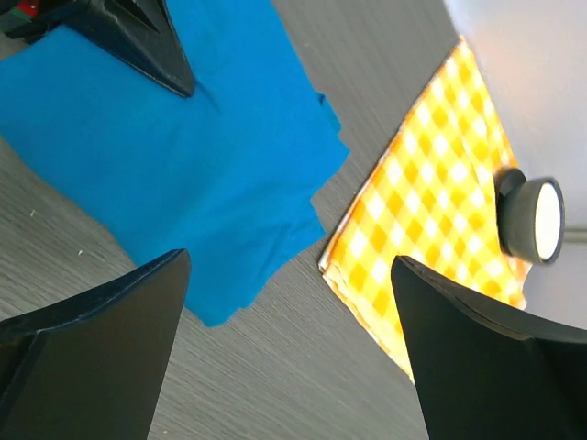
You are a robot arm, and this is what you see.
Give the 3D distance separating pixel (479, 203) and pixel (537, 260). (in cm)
I get 13.2 centimeters.
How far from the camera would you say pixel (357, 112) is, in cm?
About 38.1 centimeters.
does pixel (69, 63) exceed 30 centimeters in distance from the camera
No
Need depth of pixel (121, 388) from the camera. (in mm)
Its depth is about 94 millimeters.
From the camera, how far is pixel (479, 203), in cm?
Somewhere near 51.5 centimeters.
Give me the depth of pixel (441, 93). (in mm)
I'd say 474 millimeters.
